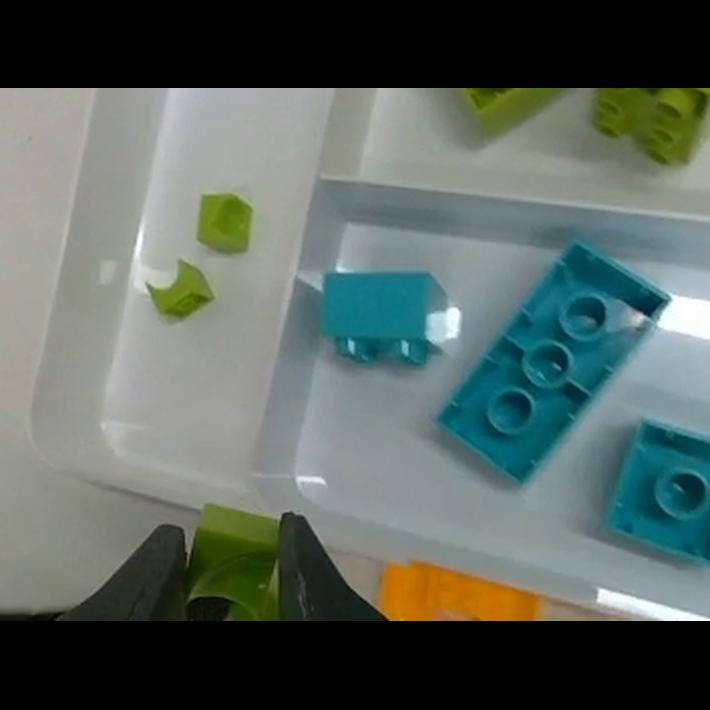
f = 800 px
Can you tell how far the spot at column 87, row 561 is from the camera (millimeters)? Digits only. 287
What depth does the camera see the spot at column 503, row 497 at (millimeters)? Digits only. 247
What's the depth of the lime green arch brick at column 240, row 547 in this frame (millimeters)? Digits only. 143
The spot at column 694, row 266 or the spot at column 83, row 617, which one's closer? spot at column 83, row 617
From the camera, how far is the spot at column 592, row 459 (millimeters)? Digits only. 241
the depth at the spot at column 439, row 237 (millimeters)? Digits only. 261
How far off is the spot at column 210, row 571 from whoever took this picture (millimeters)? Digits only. 143
